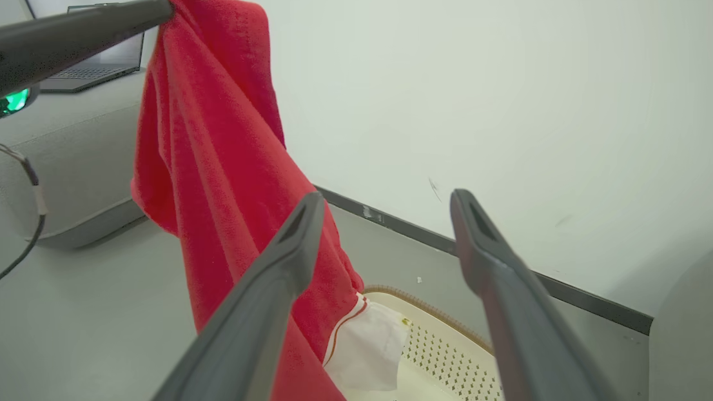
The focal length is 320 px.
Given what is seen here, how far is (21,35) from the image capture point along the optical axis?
102mm

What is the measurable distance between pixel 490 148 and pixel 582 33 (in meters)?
0.210

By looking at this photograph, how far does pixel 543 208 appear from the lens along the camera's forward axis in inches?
21.23

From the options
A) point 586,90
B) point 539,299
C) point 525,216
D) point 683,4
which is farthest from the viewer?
point 525,216

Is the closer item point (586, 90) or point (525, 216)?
point (586, 90)

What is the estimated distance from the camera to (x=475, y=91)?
51.6 cm

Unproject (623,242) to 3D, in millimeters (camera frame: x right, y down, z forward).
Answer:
(411, 65, 480)

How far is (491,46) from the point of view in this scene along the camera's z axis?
0.468m

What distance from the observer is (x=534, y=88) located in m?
0.458

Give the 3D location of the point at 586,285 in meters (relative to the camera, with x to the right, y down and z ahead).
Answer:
(0.402, 0.150, 0.554)

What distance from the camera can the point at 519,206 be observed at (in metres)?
0.567

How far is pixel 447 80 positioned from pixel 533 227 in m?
0.302

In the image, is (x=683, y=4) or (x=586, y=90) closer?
(x=683, y=4)

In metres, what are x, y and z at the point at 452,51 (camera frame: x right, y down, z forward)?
(0.154, -0.242, 0.506)

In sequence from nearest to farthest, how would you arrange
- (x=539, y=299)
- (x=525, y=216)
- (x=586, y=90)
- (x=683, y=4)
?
1. (x=539, y=299)
2. (x=683, y=4)
3. (x=586, y=90)
4. (x=525, y=216)

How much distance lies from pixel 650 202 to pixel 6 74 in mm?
625

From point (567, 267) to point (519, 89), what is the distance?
0.328 meters

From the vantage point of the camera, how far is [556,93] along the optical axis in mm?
444

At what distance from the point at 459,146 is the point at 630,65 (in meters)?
0.268

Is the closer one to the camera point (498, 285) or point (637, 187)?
point (498, 285)

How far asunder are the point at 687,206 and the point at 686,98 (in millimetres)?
148

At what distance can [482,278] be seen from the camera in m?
0.077

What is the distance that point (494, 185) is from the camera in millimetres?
577
